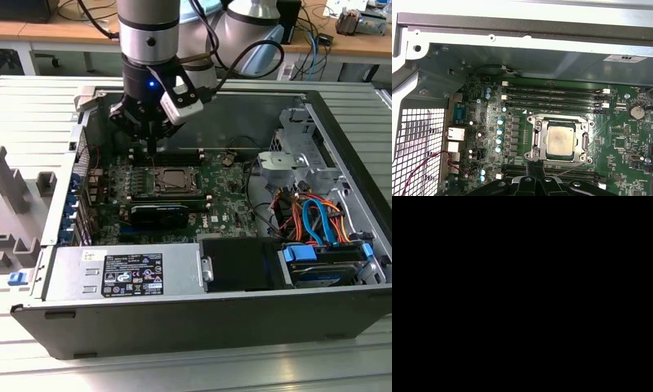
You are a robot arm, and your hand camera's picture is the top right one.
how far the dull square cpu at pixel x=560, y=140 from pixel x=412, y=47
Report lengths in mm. About 208 mm apart.
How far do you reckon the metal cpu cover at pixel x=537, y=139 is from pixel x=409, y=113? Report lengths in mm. That's roughly 165 mm.
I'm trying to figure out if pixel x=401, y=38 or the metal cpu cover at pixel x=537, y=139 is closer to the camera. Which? Pretty sure it's pixel x=401, y=38.
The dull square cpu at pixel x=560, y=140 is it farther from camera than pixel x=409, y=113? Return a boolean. true
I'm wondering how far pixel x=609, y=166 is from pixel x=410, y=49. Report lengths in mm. Around 282 mm.
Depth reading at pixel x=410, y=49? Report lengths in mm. Approximately 107 mm.
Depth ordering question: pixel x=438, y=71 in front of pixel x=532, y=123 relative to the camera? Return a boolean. true
